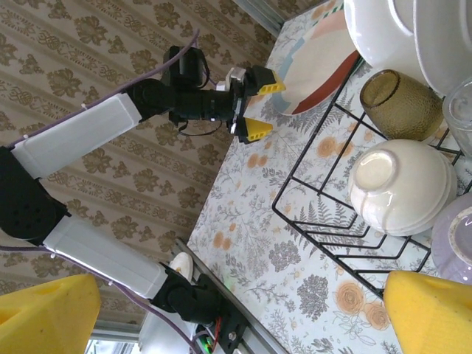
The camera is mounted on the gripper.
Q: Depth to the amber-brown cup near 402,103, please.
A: ~315 mm.
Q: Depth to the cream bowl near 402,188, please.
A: ~289 mm.
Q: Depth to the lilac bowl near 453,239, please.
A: ~229 mm.
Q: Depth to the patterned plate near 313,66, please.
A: ~629 mm.
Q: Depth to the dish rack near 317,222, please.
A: ~463 mm.
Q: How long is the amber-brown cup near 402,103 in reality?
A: ~98 mm.
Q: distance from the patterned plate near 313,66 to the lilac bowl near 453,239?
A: ~495 mm.
